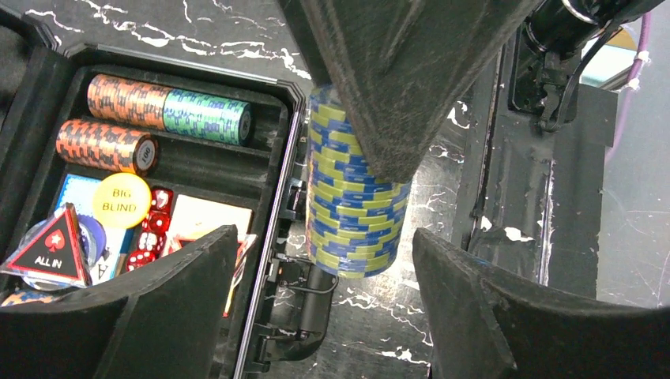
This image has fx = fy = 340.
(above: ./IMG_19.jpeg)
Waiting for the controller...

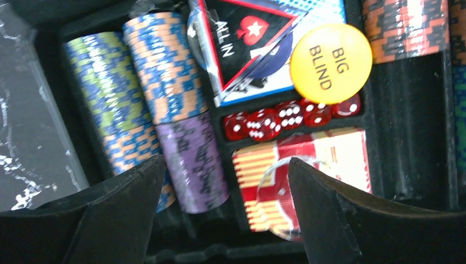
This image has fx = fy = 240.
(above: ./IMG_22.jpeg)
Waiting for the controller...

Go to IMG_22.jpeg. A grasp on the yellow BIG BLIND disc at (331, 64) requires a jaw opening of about 49 millimeters.
